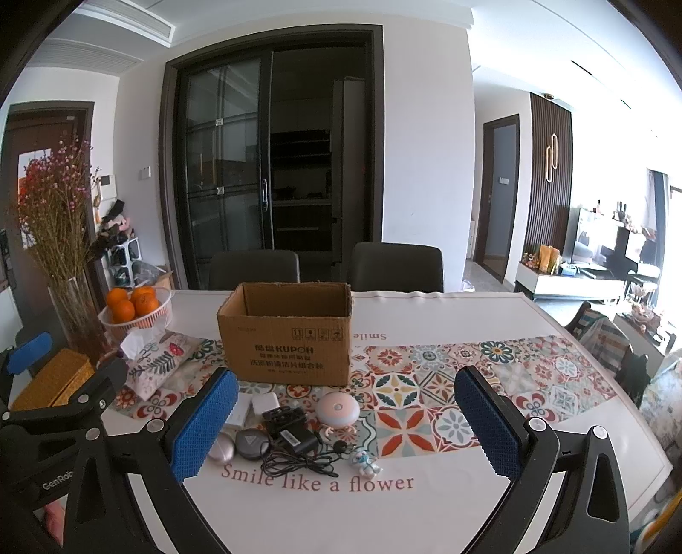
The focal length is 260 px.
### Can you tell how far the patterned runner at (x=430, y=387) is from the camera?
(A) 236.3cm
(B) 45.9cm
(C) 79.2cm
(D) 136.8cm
(B)

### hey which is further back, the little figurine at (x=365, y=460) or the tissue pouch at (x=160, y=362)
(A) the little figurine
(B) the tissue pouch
(B)

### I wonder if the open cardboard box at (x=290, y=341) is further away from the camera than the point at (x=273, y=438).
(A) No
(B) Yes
(B)

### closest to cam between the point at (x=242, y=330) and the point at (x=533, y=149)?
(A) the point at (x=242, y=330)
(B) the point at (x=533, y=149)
(A)

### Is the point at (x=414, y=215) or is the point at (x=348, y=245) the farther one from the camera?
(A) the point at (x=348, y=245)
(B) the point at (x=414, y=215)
(A)

